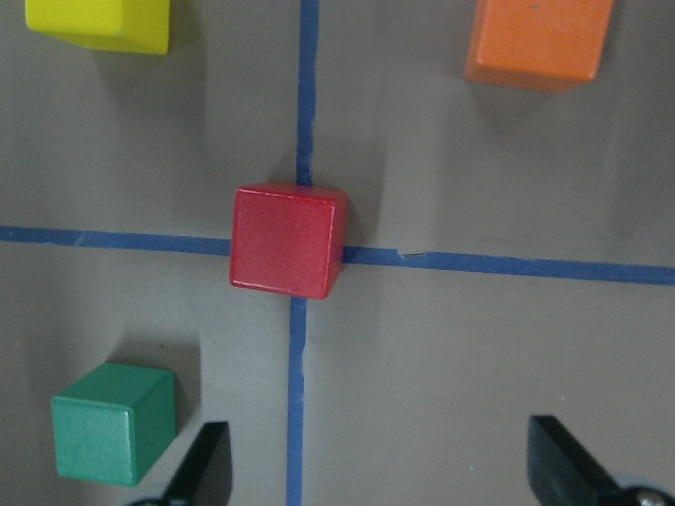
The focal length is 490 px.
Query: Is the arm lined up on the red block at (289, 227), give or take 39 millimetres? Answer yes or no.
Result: no
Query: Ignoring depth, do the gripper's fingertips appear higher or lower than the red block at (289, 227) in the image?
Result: lower
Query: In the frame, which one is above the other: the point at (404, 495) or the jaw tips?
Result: the jaw tips
